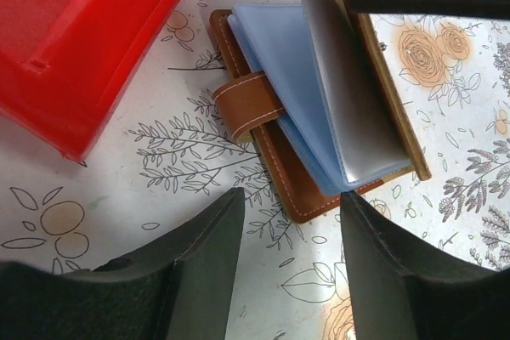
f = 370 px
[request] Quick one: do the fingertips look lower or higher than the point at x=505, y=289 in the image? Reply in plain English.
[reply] In the image, the fingertips appear higher than the point at x=505, y=289.
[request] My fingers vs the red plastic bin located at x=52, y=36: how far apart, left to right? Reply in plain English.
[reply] Something like 6.4 cm left.
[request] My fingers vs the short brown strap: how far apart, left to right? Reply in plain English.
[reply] Something like 1.8 cm left.
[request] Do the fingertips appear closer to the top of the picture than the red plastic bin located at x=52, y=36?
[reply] No.
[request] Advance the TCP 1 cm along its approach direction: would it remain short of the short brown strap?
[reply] Yes
